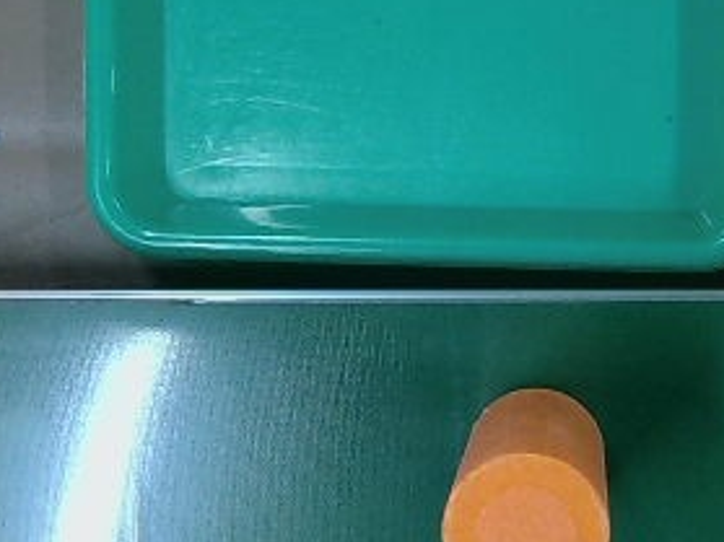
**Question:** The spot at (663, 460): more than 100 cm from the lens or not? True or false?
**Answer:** false

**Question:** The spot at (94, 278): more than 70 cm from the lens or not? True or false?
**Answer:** false

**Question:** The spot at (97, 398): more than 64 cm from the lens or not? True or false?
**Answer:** false

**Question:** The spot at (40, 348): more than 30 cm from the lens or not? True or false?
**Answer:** true

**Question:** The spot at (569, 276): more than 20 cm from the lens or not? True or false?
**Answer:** true

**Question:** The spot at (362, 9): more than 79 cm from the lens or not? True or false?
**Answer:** false

